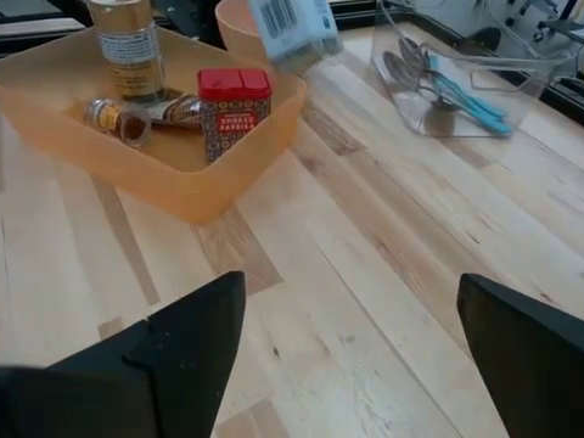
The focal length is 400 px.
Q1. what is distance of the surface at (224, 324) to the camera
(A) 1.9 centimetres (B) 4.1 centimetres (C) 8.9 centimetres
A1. C

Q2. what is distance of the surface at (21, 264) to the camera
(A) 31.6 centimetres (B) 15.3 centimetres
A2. A

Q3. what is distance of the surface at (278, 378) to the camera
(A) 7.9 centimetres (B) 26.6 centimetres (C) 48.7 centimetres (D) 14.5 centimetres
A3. B

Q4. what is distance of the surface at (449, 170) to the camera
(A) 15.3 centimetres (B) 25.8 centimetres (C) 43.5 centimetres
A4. C

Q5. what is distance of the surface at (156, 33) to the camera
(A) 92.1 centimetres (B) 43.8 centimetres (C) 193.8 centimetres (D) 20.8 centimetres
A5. B

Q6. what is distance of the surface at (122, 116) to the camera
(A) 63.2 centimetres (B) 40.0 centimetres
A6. B

